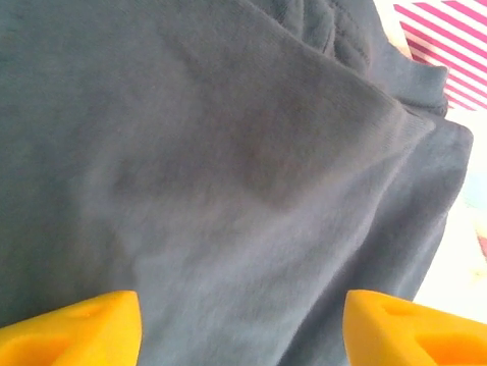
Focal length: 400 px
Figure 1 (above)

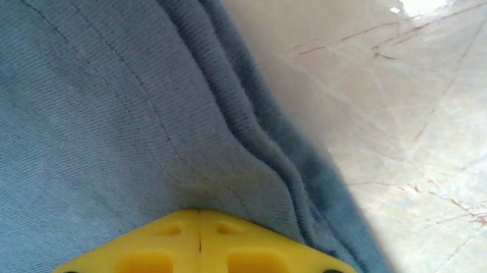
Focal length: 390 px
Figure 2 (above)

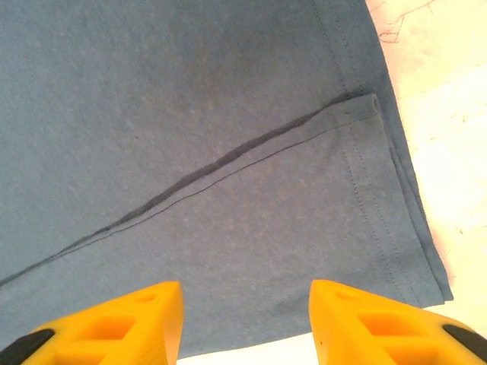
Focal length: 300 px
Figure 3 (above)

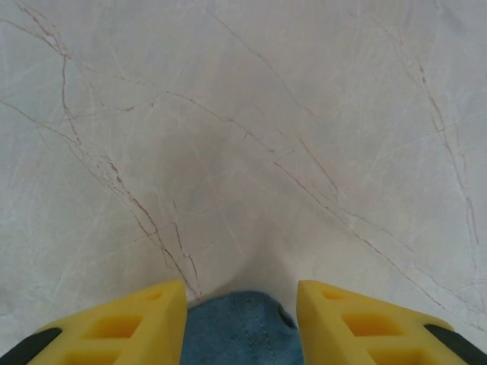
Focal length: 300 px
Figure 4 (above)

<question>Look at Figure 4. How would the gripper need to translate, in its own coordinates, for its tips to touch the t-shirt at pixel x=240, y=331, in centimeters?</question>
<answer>0.0 to the left / 1.5 down / 0.1 back</answer>
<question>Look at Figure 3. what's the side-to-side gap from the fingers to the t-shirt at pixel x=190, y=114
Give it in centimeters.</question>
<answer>2.7 to the left</answer>
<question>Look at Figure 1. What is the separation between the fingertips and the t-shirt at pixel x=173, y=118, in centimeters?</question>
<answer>4.8</answer>
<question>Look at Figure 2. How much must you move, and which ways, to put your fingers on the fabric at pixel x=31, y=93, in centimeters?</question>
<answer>3.2 to the left / 3.8 up / 0.3 back</answer>
